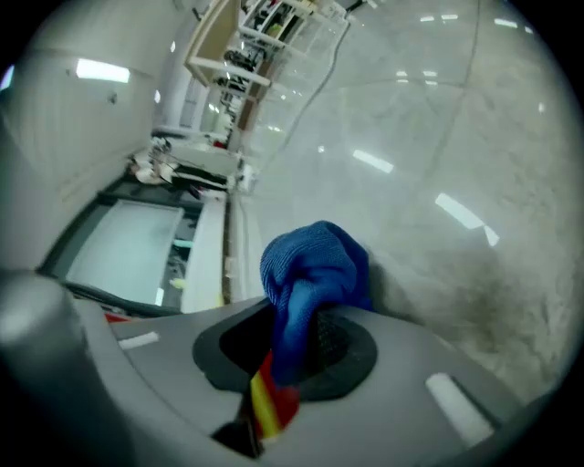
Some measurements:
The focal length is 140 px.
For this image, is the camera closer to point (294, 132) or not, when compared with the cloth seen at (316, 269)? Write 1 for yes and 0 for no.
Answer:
0
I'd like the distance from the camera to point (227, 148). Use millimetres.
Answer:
2956mm
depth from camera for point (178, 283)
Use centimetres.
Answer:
99.4cm
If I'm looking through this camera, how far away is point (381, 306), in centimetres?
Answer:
10.4cm
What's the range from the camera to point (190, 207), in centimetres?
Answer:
190.4cm
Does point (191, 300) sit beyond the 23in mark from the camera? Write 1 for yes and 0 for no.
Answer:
1
